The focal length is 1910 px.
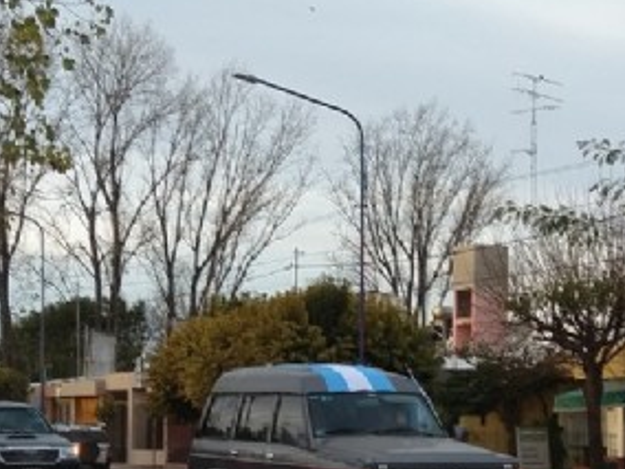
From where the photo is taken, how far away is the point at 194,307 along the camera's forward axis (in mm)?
70131

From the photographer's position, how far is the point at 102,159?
6660 centimetres

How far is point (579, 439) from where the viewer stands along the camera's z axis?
48.3 meters

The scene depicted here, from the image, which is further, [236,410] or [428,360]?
[428,360]

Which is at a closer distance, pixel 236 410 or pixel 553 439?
pixel 236 410

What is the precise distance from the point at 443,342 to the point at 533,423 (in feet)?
36.0

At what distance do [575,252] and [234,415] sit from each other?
1788 centimetres

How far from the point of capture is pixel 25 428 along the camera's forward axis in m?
31.2

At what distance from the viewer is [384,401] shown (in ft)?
69.2

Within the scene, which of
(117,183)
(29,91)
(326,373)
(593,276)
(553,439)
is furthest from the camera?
(117,183)

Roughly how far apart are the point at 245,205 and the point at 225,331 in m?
19.8

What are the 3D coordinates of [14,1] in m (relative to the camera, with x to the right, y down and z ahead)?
(-2.34, -1.83, 15.09)

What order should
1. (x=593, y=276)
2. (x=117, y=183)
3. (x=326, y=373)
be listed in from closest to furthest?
(x=326, y=373) < (x=593, y=276) < (x=117, y=183)

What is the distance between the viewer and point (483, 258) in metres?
62.3

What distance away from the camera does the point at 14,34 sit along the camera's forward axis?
14852mm

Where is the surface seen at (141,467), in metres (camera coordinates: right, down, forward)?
(-5.58, 7.64, 62.90)

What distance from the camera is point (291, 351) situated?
4915 cm

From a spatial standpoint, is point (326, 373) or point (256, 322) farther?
point (256, 322)

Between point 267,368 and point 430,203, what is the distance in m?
52.5

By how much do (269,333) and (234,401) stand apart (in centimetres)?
2689

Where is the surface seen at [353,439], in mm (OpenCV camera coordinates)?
(431, 2166, 20234)

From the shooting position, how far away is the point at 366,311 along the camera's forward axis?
163 ft

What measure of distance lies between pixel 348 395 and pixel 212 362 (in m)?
30.0
